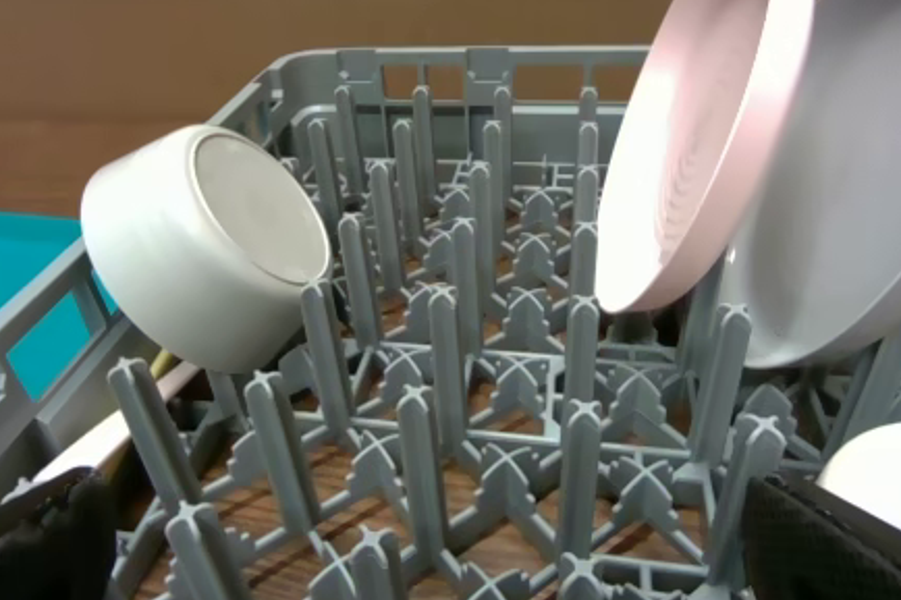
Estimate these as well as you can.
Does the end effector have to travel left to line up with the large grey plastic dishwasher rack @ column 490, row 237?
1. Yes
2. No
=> 2.
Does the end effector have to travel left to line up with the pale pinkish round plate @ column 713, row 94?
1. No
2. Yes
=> 1.
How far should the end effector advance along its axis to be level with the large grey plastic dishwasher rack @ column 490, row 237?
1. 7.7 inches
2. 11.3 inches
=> 2.
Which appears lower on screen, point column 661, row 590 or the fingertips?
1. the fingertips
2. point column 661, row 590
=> 2.
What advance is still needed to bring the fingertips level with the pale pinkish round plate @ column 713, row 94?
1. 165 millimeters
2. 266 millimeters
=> 2.
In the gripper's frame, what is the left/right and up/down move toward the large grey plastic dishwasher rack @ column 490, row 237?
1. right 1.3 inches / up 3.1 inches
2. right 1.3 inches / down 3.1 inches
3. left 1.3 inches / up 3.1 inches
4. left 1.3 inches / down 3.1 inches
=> 2.
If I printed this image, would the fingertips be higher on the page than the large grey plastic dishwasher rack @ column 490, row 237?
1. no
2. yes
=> 1.
